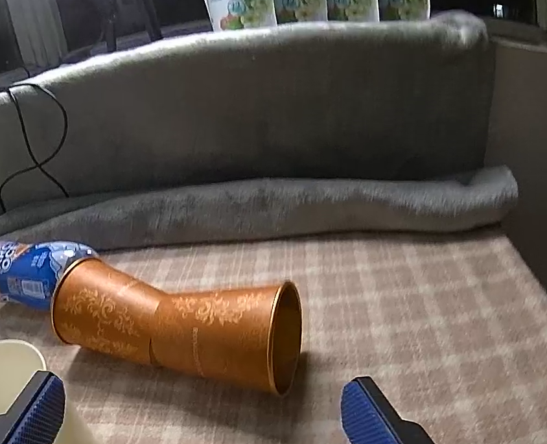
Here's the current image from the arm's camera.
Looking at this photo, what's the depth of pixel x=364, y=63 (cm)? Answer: It's 35.8 centimetres away.
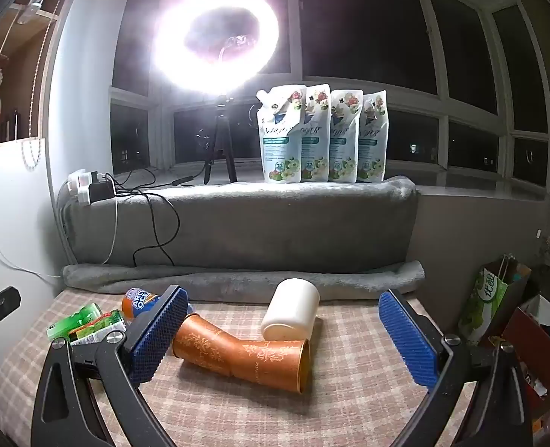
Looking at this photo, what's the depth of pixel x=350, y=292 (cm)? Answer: It's 37.6 centimetres away.
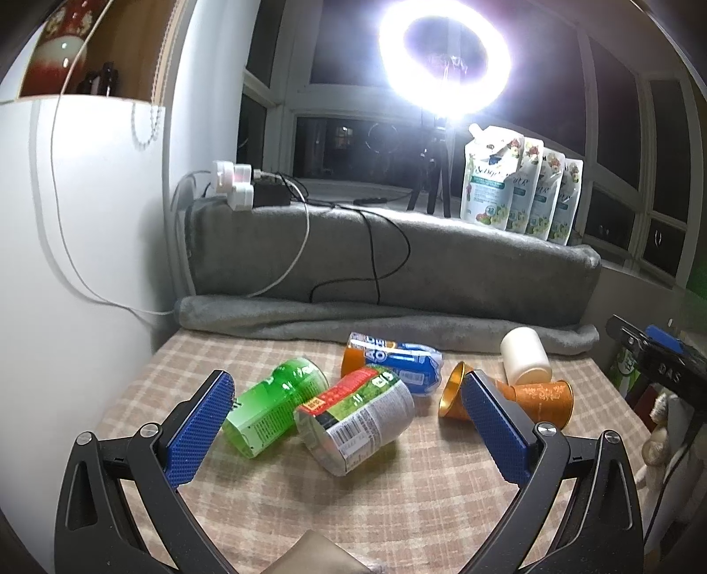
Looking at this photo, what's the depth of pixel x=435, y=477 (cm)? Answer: It's 22.0 centimetres away.
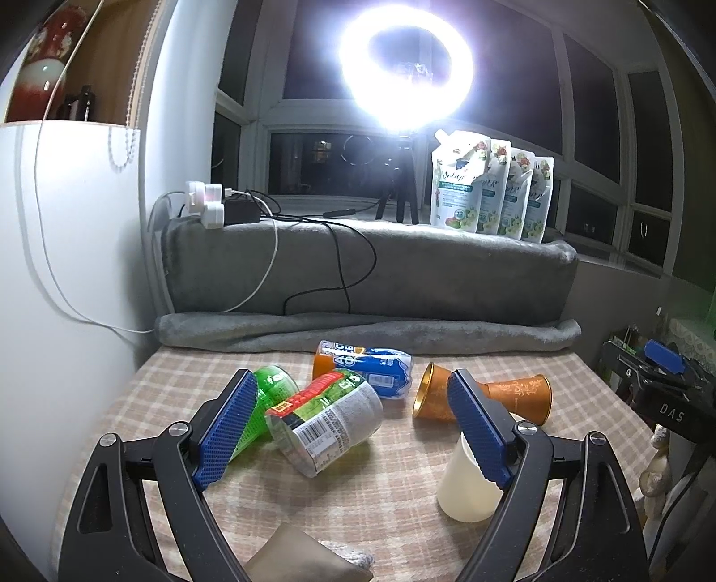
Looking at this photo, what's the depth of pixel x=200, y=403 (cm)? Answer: It's 29.7 centimetres away.
